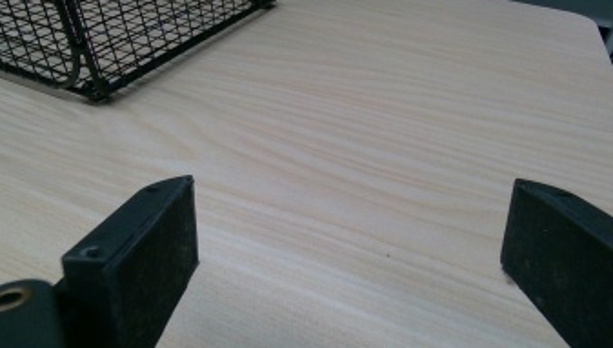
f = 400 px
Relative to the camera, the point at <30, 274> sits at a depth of 142 mm.
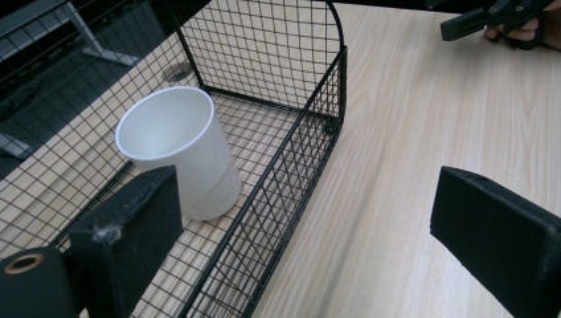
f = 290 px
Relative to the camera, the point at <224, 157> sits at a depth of 224 mm.
